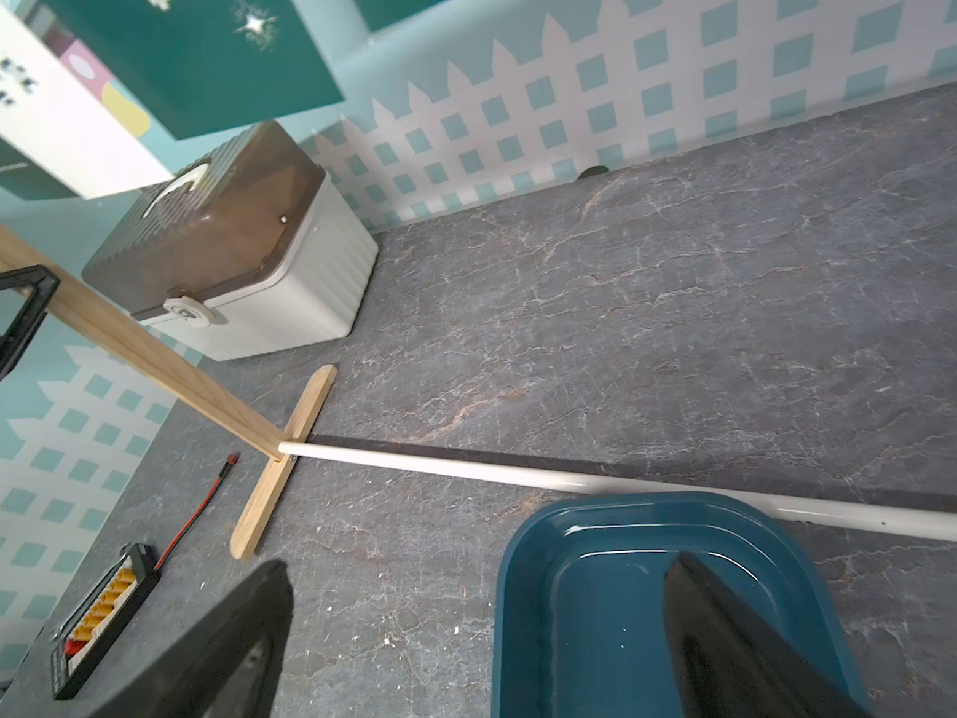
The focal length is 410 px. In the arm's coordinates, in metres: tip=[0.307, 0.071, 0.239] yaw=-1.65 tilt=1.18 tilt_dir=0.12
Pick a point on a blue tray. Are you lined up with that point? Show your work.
Blue tray: at (567, 639)
Going straight down, the gripper lands at: (642, 669)
Gap right in the picture ≈ -0.044 m
Gap up in the picture ≈ 0.017 m
Picture right, in the arm's axes = (cos(yaw), sin(yaw)) = (cos(-1.65), sin(-1.65)) = (-0.079, -0.997)
Picture up, in the arm's axes = (-sin(yaw), cos(yaw)) = (0.997, -0.079)
Move = gap right · picture right + gap up · picture up = -0.044 · (-0.079, -0.997) + 0.017 · (0.997, -0.079) = (0.020, 0.043) m
Target = tip + move = (0.307, 0.071) + (0.020, 0.043) = (0.327, 0.114) m
Length of the move = √(0.020² + 0.043²) = 0.047 m
Lined up (within 0.02 m)? 0.047 ≥ 0.02, so no
